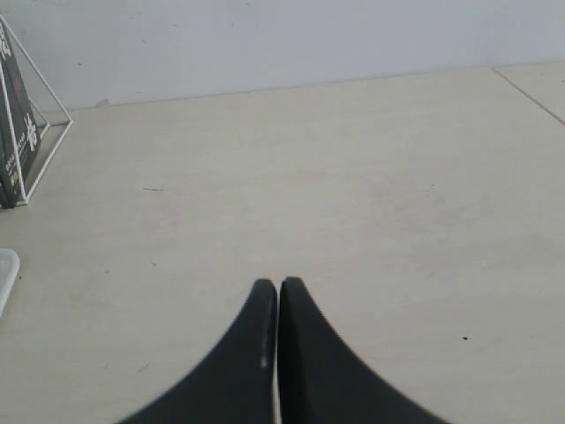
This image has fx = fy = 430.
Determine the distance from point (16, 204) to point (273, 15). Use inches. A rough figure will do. 15 inches
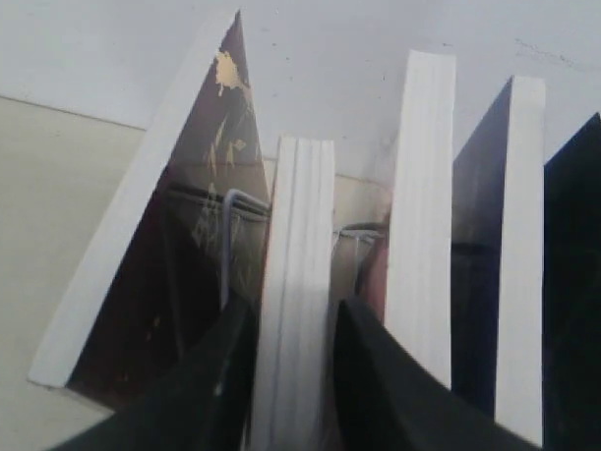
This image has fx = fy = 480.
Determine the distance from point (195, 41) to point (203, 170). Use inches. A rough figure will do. 2 inches
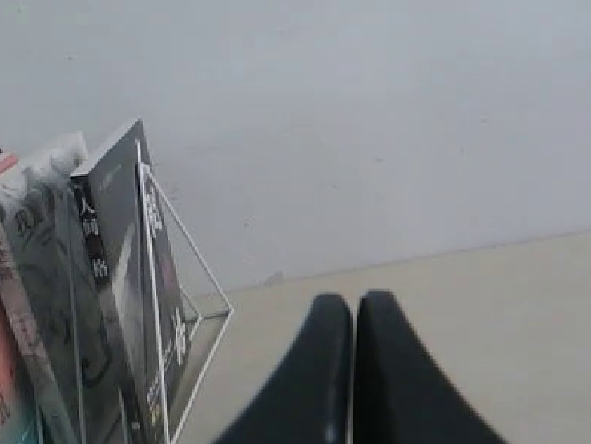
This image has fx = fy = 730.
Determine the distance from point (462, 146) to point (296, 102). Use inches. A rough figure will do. 6 inches
